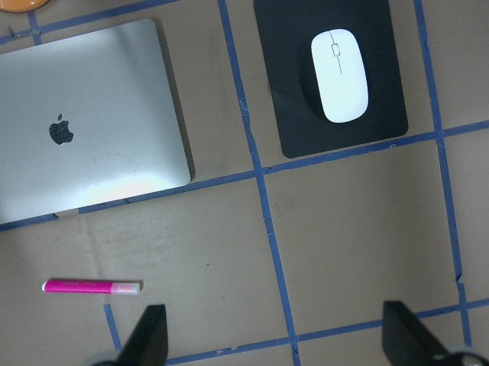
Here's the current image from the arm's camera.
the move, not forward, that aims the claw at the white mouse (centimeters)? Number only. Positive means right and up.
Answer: 9.6, 17.8
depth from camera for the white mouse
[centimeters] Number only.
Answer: 42.5
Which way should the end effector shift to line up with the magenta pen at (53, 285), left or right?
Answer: left
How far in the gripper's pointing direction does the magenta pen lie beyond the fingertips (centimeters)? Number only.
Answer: 31.8
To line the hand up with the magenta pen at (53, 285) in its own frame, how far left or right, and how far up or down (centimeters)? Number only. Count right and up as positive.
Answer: -27.9, -12.0
